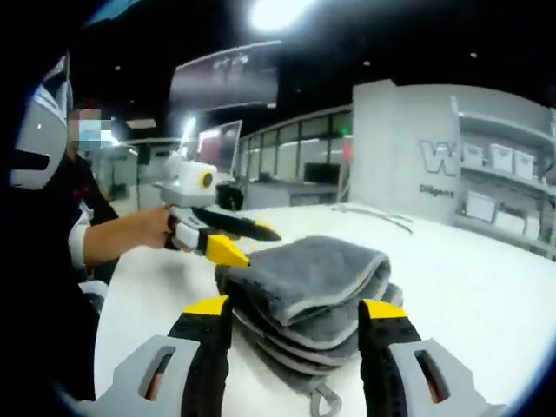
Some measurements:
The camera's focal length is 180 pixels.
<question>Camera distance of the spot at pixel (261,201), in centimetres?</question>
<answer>270.3 centimetres</answer>
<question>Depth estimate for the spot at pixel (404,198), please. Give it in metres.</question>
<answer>2.215 metres</answer>
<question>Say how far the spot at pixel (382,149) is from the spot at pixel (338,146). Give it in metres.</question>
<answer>1.217 metres</answer>
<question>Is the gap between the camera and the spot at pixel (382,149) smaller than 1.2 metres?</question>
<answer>nope</answer>
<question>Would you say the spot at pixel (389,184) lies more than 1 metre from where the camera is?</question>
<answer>yep</answer>
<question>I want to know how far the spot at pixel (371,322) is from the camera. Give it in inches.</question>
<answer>2.8 inches</answer>
